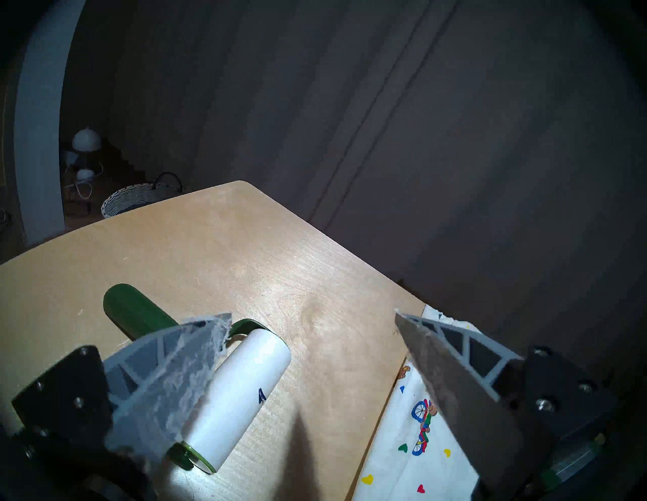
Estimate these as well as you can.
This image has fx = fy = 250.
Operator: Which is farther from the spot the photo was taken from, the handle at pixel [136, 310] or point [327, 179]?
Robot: point [327, 179]
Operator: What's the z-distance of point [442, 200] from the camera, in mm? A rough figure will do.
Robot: 919mm
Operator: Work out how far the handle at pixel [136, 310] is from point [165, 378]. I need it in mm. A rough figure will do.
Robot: 155mm
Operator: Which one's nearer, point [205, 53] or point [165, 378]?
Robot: point [165, 378]
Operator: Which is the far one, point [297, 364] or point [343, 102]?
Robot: point [343, 102]
